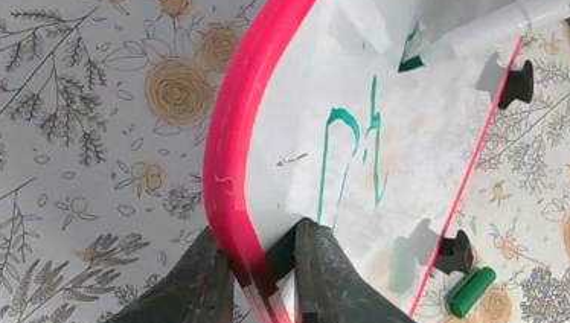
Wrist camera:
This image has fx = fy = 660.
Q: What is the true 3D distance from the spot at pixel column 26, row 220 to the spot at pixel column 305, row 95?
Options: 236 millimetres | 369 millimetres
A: 236 millimetres
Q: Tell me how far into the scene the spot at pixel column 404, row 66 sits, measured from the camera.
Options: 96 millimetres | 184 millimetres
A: 184 millimetres
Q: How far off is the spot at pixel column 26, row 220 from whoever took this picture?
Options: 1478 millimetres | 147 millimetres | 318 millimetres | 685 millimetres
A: 318 millimetres
